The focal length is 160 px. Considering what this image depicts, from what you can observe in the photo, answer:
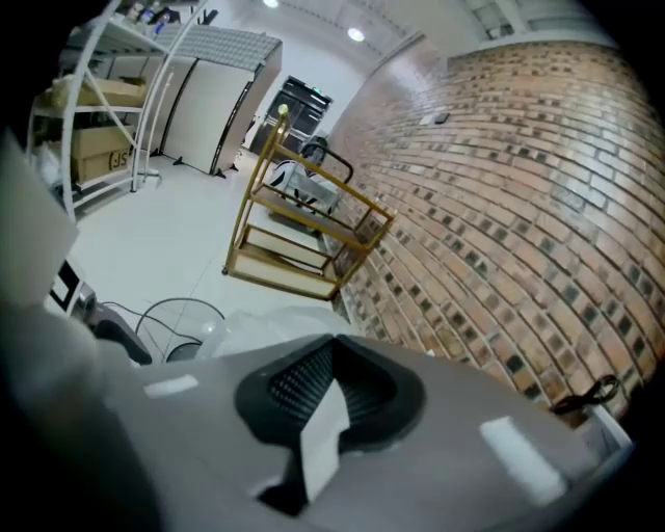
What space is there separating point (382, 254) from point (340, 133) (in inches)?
133.08

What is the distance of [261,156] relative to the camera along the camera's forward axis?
484 mm

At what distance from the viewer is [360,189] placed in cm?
125.1

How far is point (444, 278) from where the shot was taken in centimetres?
49.5

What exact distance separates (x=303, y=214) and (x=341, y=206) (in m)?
0.86

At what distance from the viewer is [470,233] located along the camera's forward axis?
45.0 centimetres

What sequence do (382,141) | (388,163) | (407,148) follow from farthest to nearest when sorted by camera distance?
(382,141), (388,163), (407,148)

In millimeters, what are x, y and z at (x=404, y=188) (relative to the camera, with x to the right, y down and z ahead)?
(398, -409, 806)

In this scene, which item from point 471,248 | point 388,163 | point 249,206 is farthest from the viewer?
point 388,163

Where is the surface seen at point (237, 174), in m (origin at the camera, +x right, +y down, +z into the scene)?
(-1.504, -1.333, 2.016)

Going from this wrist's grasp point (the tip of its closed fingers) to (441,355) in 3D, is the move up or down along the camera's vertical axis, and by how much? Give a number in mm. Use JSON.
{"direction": "down", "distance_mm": 260}

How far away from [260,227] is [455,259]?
1.41 m

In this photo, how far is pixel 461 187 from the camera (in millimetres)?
507

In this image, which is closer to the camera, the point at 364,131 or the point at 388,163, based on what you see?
the point at 388,163

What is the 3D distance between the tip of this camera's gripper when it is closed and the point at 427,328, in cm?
54.1

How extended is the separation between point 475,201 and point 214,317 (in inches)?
36.83

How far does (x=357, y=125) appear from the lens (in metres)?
2.02

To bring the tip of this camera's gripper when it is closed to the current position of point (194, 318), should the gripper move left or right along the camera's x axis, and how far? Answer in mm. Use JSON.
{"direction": "left", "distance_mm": 377}

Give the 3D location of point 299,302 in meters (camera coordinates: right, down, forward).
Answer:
(-0.204, 0.249, 0.882)

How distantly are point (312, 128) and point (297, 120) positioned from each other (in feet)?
1.70

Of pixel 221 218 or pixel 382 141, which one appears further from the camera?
pixel 382 141

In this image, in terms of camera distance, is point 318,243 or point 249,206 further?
point 318,243

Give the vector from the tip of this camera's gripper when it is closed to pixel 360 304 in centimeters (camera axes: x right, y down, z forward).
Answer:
(14.4, 19.0, 72.0)

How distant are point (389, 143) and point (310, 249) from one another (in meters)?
1.09

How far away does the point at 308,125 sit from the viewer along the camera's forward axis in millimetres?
3880

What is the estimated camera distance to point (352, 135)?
2027 mm

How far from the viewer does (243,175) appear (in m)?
2.11
